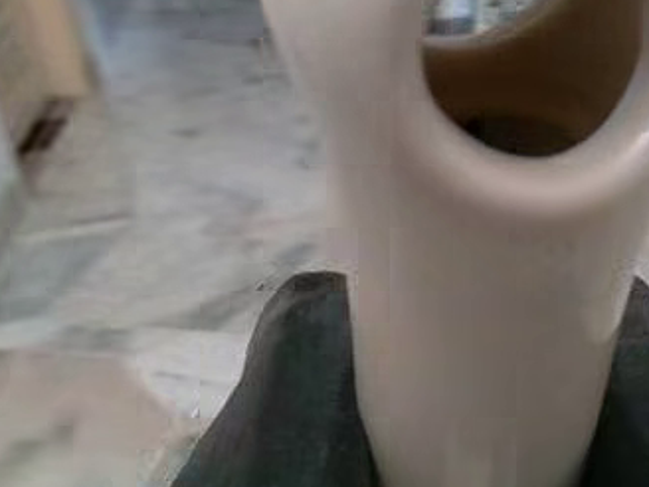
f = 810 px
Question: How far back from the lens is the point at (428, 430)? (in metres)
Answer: That's 0.061 metres.

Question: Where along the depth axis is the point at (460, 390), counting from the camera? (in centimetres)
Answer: The point at (460, 390) sits about 5.9 centimetres away.

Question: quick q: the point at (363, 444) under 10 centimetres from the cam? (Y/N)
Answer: Y

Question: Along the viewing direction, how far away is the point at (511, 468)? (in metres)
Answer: Looks like 0.062 metres.

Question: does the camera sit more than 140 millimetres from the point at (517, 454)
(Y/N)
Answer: N

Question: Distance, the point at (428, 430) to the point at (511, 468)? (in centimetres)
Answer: Just about 0.7 centimetres.

